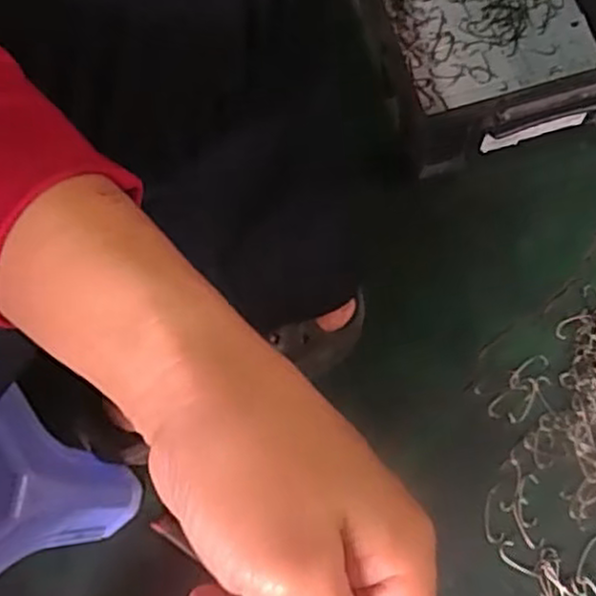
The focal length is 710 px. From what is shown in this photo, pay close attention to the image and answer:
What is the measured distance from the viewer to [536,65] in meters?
0.677

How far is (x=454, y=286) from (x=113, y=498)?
32.5cm

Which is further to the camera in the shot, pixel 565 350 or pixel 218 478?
pixel 565 350

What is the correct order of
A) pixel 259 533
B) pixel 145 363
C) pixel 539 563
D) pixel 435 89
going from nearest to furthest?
pixel 259 533 → pixel 145 363 → pixel 539 563 → pixel 435 89

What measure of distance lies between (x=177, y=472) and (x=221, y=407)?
0.021 m

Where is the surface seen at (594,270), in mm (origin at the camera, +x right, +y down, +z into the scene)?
(273, -25, 626)

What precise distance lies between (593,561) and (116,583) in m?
0.376

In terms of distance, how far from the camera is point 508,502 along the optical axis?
58.3 cm

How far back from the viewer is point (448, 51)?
68.9cm

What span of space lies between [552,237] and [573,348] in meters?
0.105

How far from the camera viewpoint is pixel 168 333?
19.4 cm

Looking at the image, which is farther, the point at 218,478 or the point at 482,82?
the point at 482,82

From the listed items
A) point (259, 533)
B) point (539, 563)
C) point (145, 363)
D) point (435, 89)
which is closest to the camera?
point (259, 533)

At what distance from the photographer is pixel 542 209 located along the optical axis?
0.640 meters

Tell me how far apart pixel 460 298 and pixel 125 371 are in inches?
18.15

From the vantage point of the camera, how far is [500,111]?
1.812 feet

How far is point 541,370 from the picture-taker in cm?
60.8

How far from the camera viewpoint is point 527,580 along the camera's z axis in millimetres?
570

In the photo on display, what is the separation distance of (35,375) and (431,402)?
0.311m

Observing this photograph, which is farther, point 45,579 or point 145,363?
point 45,579

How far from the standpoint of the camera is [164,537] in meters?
0.595

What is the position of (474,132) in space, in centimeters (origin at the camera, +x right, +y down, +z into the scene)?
(15.2, -14.3, 59.0)

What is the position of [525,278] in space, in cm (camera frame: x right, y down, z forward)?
(20.8, -1.8, 62.8)
